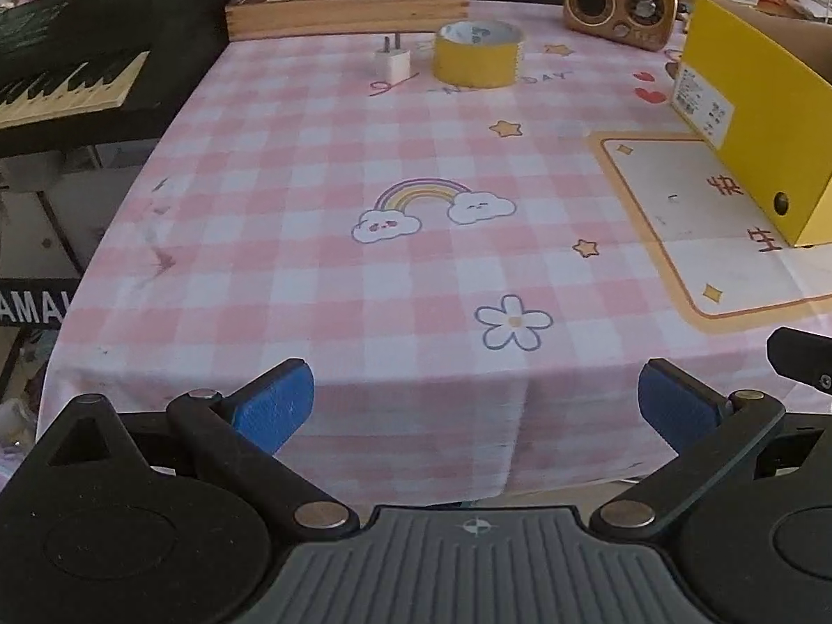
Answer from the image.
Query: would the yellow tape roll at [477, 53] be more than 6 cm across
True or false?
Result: True
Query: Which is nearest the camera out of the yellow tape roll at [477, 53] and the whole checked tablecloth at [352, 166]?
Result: whole checked tablecloth
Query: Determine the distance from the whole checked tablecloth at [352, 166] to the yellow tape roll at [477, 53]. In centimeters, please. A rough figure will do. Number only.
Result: 16
